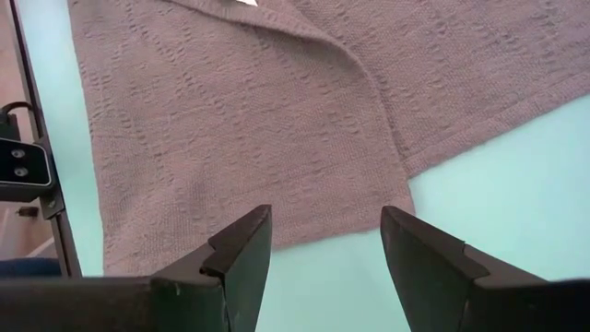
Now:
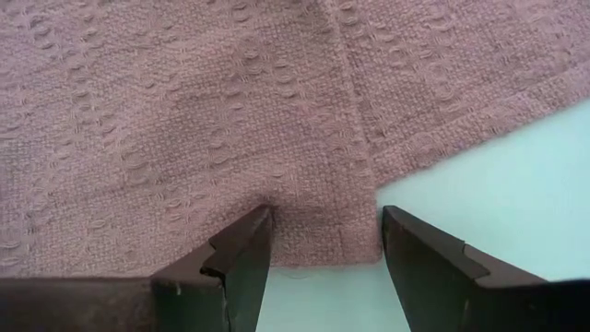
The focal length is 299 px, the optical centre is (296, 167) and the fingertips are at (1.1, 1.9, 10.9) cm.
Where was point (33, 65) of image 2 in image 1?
[215, 123]
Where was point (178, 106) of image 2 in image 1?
[294, 141]
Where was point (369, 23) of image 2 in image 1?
[396, 88]
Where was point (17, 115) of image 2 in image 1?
[208, 150]
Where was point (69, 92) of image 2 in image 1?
[234, 136]
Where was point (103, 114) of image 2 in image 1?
[253, 147]
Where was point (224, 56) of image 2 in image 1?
[317, 114]
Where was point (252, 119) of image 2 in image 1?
[333, 146]
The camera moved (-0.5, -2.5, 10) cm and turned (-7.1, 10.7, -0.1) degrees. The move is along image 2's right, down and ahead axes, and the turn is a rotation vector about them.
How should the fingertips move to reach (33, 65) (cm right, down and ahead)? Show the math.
In image 1: (215, 123)
Lens distortion: small
Corrected for the turn = (215, 123) rotated by (7.1, -10.7, 0.1) degrees = (148, 79)
Parallax in x = 148 - 33 = 115 px
Pixels from centre = 148 - 296 = -148 px
Depth = (focal length * move right - pixels from centre * move ahead) / parallax = (299 * (-0.5) - (-148) * 10) / 115 = (-149.5 - (-1480)) / 115 = 1330.5 / 115 = 11.6 cm
Right of the camera = (x - centre x) * depth / focal length = (33 - 296) * 11.6 / 299 = -10.2 cm
Down from the camera = (y - centre y) * depth / focal length = (65 - 167) * 11.6 / 299 = -4.0 cm
Offset = (right, down, depth) - fingertips = (-10.2, -4.0, 11.6) - (1.1, 1.9, 10.9) = (-11.3, -5.9, 0.7) cm
Would closing now pinch that exact spot? no
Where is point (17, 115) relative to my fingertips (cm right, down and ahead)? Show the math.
In image 1: (208, 150)
Lens distortion: small
Corrected for the turn = (208, 150) rotated by (7.1, -10.7, 0.1) degrees = (141, 109)
Parallax in x = 141 - 17 = 124 px
Pixels from centre = 141 - 296 = -155 px
Depth = (focal length * move right - pixels from centre * move ahead) / parallax = (299 * (-0.5) - (-155) * 10) / 124 = (-149.5 - (-1550)) / 124 = 1400.5 / 124 = 11.3 cm
Right of the camera ≈ -10.7 cm
Down from the camera ≈ -2.0 cm
Offset = (right, down, depth) - fingertips = (-10.7, -2.0, 11.3) - (1.1, 1.9, 10.9) = (-11.8, -3.9, 0.4) cm
Would closing now pinch that exact spot? no
